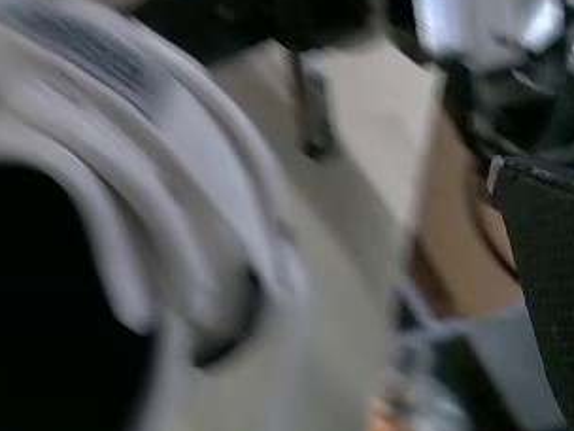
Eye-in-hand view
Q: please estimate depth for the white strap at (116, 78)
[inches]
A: 5.5in
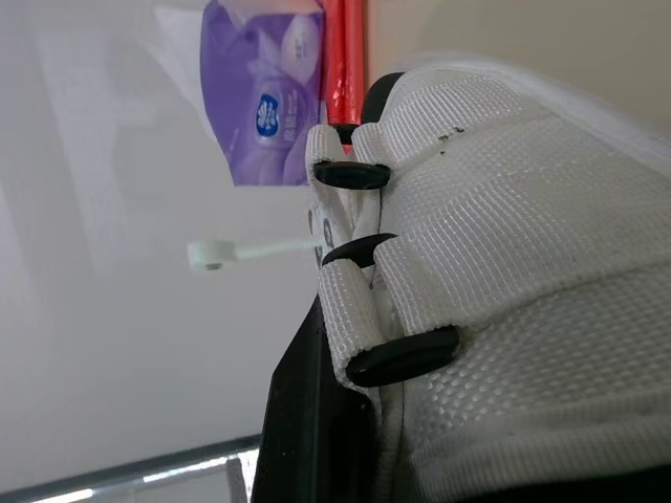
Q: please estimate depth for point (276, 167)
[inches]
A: 11.7in
